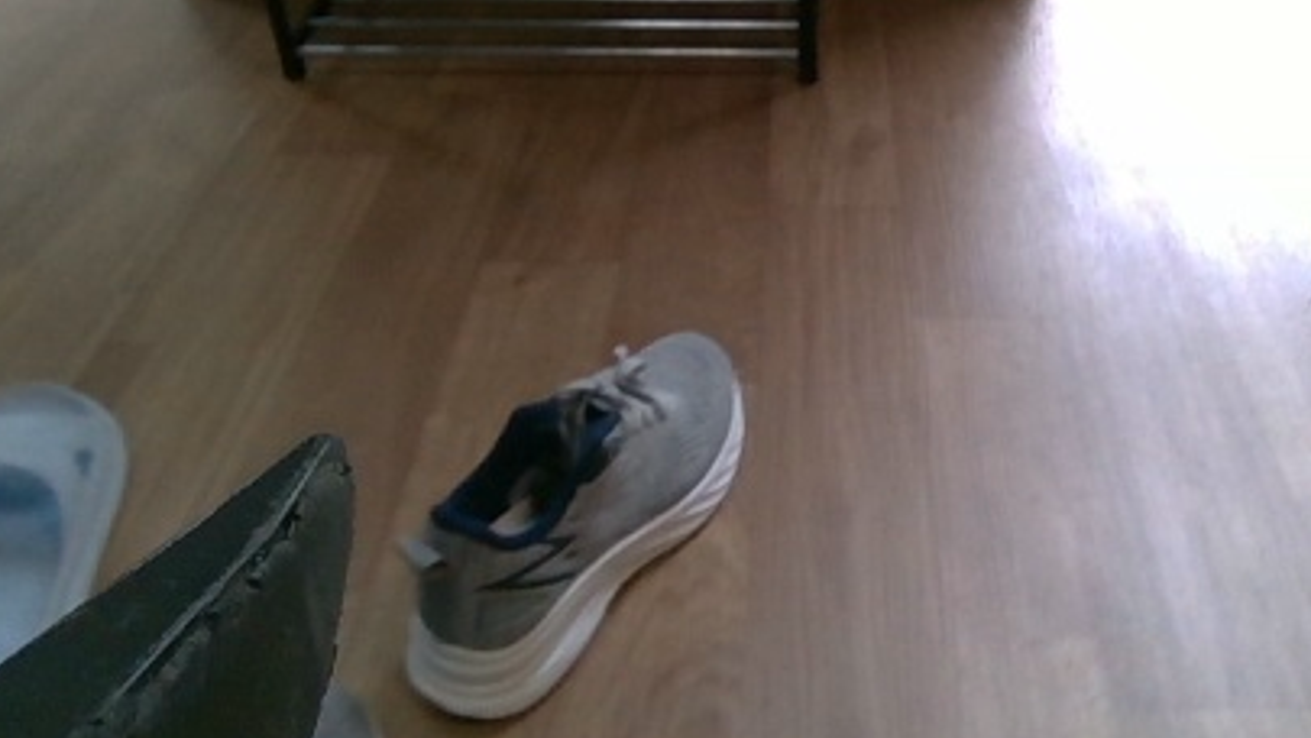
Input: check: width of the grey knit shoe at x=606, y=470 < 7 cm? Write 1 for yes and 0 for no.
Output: 0
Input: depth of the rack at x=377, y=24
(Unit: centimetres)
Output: About 123.7 cm
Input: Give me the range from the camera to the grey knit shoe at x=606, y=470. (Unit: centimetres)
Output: About 64.6 cm
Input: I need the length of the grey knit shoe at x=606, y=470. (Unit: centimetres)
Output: About 24.3 cm
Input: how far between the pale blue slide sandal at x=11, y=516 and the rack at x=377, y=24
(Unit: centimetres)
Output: About 63.4 cm
